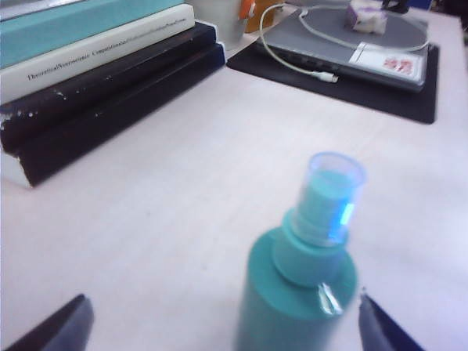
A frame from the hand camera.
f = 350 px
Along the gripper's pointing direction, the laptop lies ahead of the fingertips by 14.8 in.
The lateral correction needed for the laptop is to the right.
